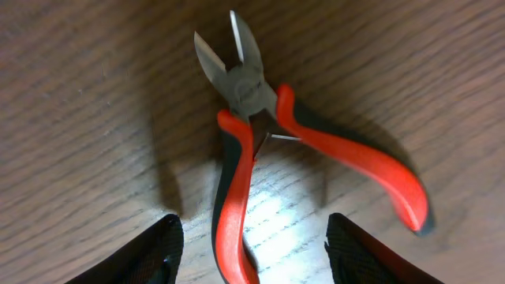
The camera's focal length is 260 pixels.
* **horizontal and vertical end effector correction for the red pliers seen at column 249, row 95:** right 0 centimetres, then up 5 centimetres
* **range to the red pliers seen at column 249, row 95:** 8 centimetres
